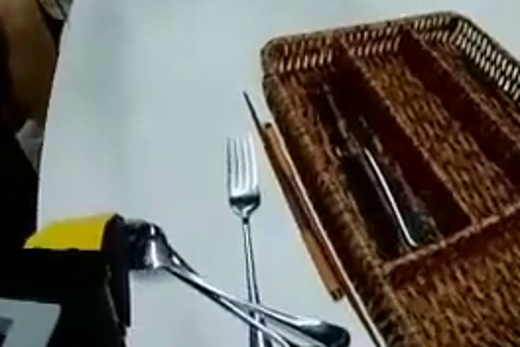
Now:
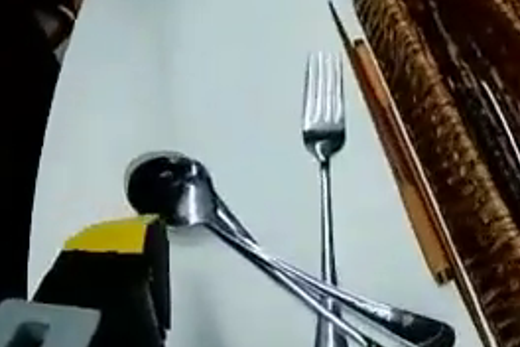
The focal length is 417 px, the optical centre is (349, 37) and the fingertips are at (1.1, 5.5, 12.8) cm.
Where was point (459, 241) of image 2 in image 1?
[347, 268]
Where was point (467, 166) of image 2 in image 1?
[346, 214]
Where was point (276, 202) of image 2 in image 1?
[212, 248]
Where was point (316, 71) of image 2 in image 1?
[235, 152]
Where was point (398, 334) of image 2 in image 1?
[309, 336]
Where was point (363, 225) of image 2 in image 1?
[277, 261]
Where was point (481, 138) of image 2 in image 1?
[366, 191]
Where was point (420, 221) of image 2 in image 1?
[318, 256]
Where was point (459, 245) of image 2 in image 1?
[348, 271]
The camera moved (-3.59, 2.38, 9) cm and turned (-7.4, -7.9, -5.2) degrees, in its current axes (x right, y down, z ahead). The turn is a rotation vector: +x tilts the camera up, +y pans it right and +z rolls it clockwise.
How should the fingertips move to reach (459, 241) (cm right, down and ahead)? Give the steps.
In image 1: (347, 268)
Lens distortion: too large to triangulate
Depth ≈ 19.3 cm
Right of the camera ≈ 5.7 cm
Down from the camera ≈ 10.6 cm
Offset = (right, down, depth) - fingertips = (5.7, 10.6, 19.3) - (1.1, 5.5, 12.8) = (4.6, 5.1, 6.5) cm
Between the fingers? no
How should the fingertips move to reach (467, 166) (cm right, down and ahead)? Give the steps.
In image 1: (346, 214)
Lens distortion: too large to triangulate
Depth ≈ 19.0 cm
Right of the camera ≈ 5.7 cm
Down from the camera ≈ 6.3 cm
Offset = (right, down, depth) - fingertips = (5.7, 6.3, 19.0) - (1.1, 5.5, 12.8) = (4.6, 0.8, 6.2) cm
Between the fingers? no
